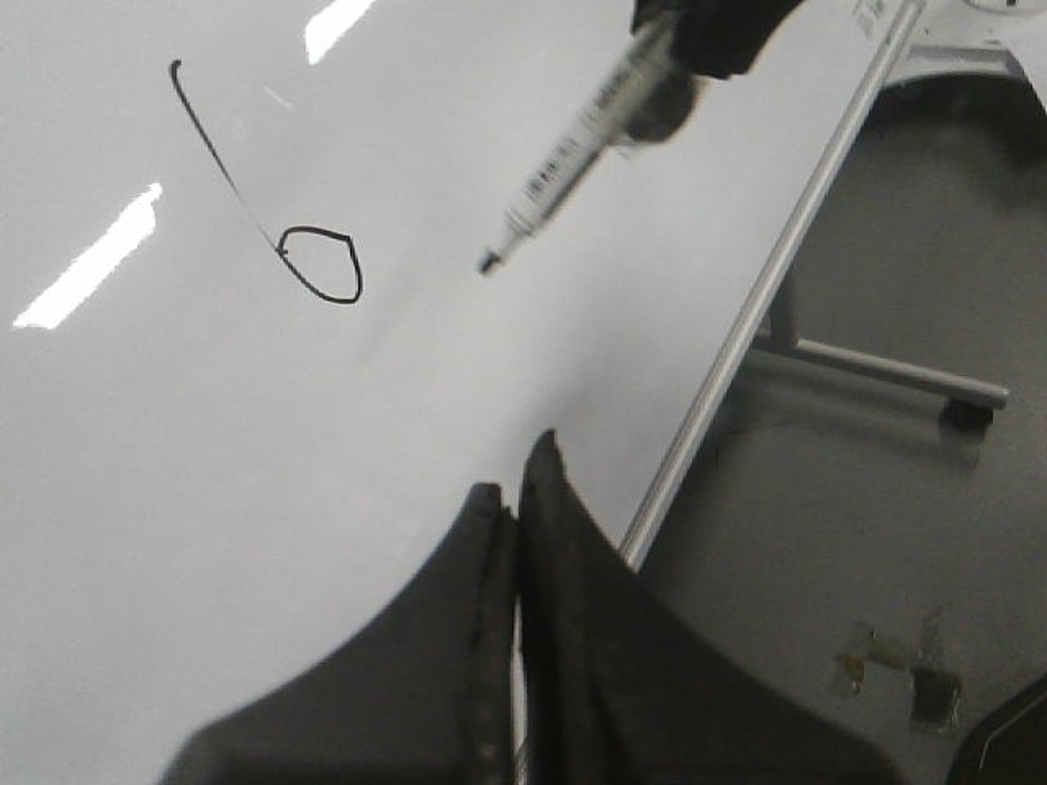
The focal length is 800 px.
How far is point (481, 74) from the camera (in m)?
0.41
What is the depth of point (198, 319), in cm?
32.3
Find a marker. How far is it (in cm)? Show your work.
Position in the image: (642, 69)
Edges: (565, 132), (598, 157)
Size in pixels = √((598 - 565)² + (157 - 132)²) = 41 px
Real size ≈ 1.3 cm
Distance from the camera = focal length · real size / size in pixels = 800 · 1.3 / 41 = 25.4 cm
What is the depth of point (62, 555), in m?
0.29
